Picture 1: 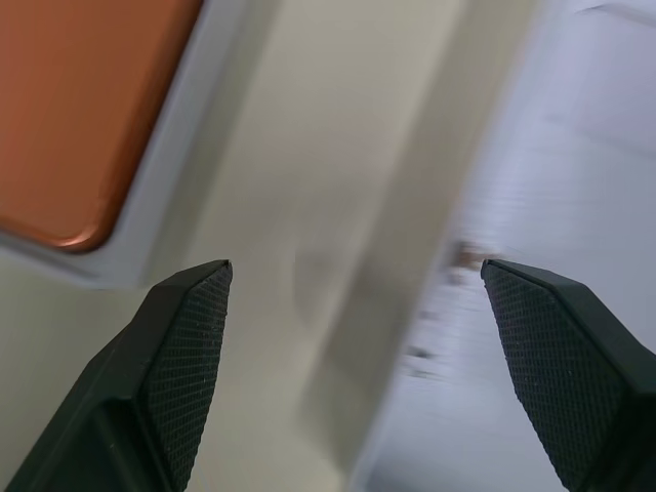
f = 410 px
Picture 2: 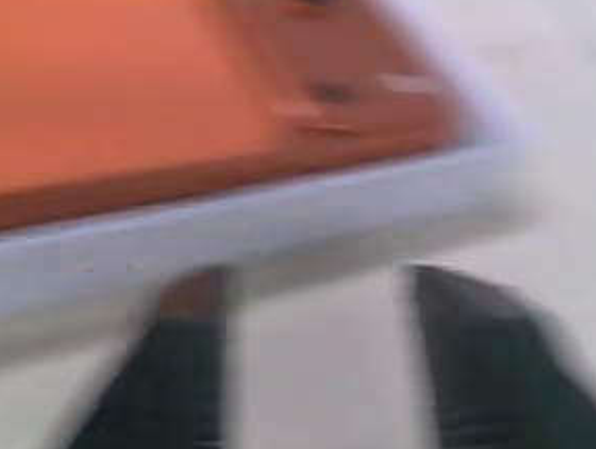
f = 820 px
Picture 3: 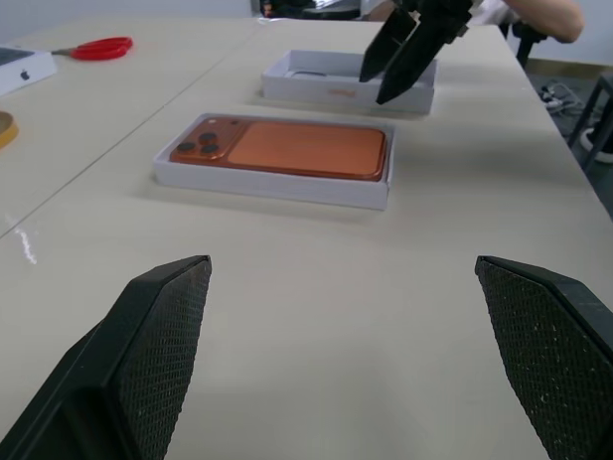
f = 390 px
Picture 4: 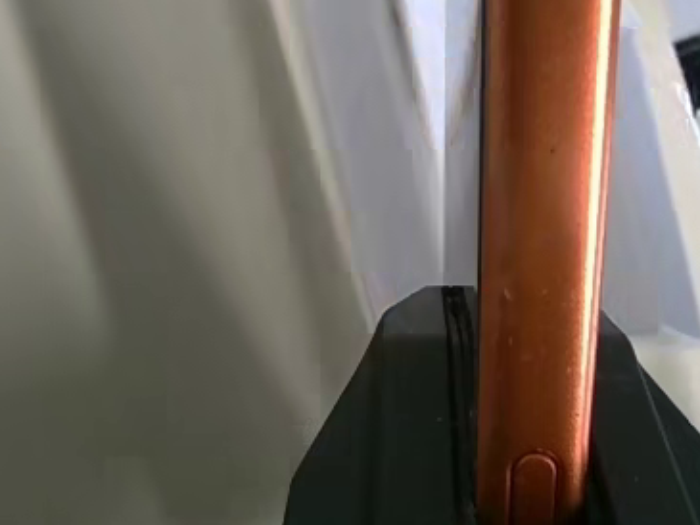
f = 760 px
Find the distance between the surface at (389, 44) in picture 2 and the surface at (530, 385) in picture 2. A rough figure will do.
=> The distance separating the surface at (389, 44) in picture 2 and the surface at (530, 385) in picture 2 is roughly 5 inches.
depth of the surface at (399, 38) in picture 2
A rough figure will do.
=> Along the camera's viewing axis, the surface at (399, 38) in picture 2 is 8 inches out.
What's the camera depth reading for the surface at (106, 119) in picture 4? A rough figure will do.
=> The camera sees the surface at (106, 119) in picture 4 at a depth of 4 inches.
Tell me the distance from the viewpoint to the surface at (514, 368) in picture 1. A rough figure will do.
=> Seen from the camera, the surface at (514, 368) in picture 1 lies at a depth of 3 inches.
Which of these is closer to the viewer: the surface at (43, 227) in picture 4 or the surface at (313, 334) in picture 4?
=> Between the surface at (313, 334) in picture 4 and the surface at (43, 227) in picture 4, the nearer to the camera turns out to be the surface at (43, 227) in picture 4.
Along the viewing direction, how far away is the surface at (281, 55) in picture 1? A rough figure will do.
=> Seen from the camera, the surface at (281, 55) in picture 1 lies at a depth of 6 inches.
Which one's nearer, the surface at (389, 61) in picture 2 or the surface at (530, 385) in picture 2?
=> Between the surface at (389, 61) in picture 2 and the surface at (530, 385) in picture 2, the one that comes first in depth is the surface at (530, 385) in picture 2.
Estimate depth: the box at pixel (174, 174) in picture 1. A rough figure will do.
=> Judging by eye, the box at pixel (174, 174) in picture 1 is 5 inches from the camera.
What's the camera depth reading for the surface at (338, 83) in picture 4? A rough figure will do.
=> The camera sees the surface at (338, 83) in picture 4 at a depth of 7 inches.
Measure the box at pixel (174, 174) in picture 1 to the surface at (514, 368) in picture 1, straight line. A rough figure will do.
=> The 3D distance between the box at pixel (174, 174) in picture 1 and the surface at (514, 368) in picture 1 comes to 5 inches.
